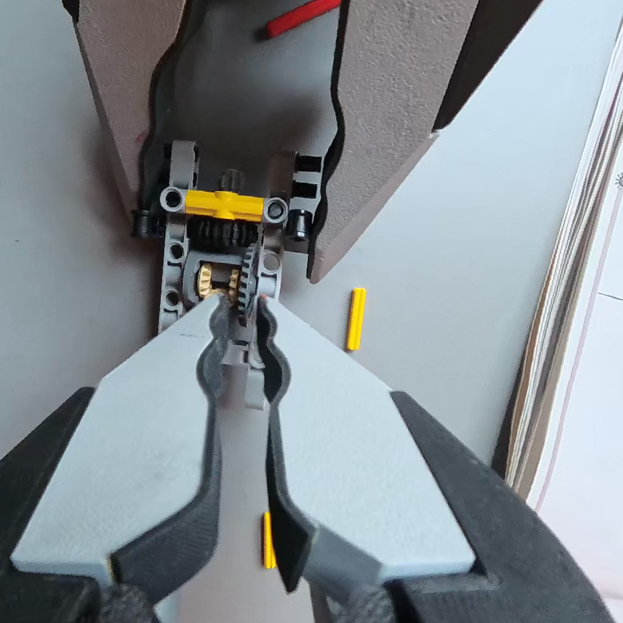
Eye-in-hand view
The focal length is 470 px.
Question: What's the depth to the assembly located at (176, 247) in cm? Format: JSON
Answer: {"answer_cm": 15.5}

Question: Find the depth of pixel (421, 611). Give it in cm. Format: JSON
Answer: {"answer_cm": 5.9}

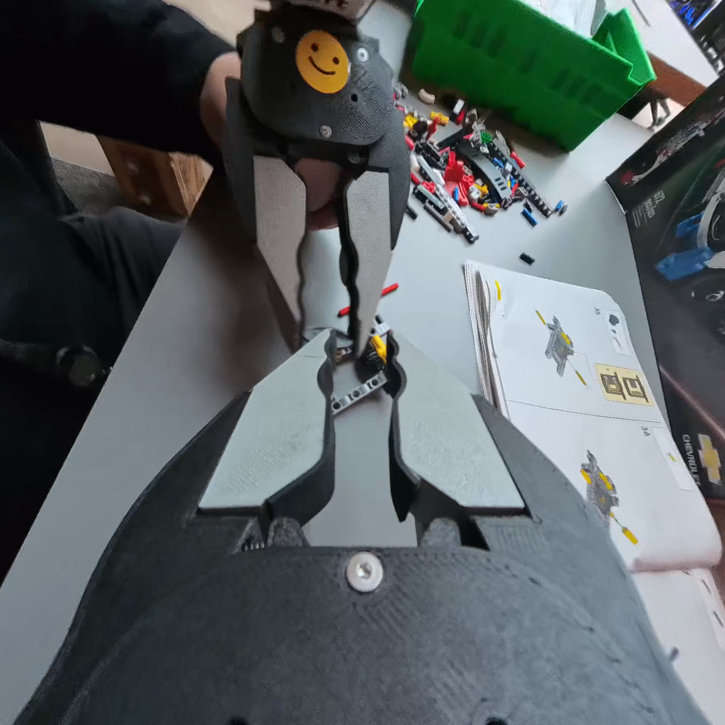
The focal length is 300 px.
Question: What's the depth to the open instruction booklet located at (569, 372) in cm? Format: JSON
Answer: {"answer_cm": 28.6}

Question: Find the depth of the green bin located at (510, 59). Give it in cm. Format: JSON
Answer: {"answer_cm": 37.4}

